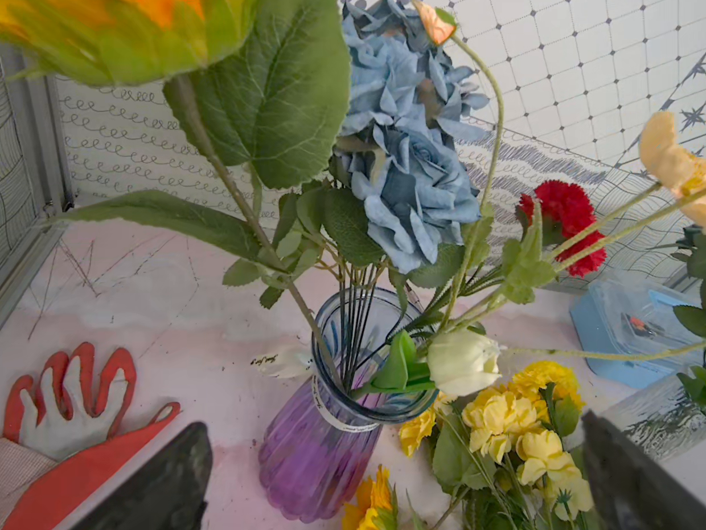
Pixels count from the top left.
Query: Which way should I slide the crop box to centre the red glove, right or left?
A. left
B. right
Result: A.
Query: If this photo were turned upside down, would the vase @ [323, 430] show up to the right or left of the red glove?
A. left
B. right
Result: A.
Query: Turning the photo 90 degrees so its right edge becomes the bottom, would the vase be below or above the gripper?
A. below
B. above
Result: B.
